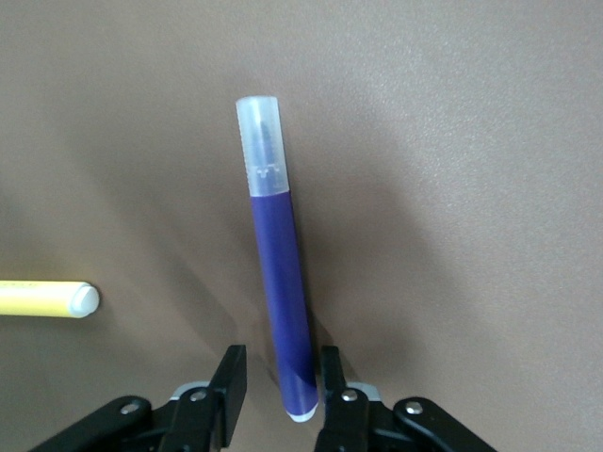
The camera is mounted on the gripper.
Report the depth value at the surface at (x=470, y=436). I'd estimate 9.6 centimetres.
I need to know if the yellow pen at (x=47, y=298) is closer than 9 centimetres to the camera. Yes or no? No.
Depth to the dark purple pen at (x=282, y=283), please. The dark purple pen at (x=282, y=283) sits about 14.1 centimetres away.
